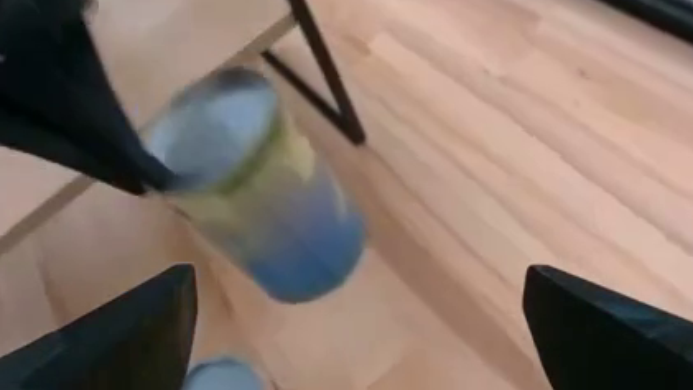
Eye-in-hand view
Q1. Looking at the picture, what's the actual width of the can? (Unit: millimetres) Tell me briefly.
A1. 59 mm wide.

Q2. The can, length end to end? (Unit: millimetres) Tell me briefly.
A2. It measures roughly 116 mm.

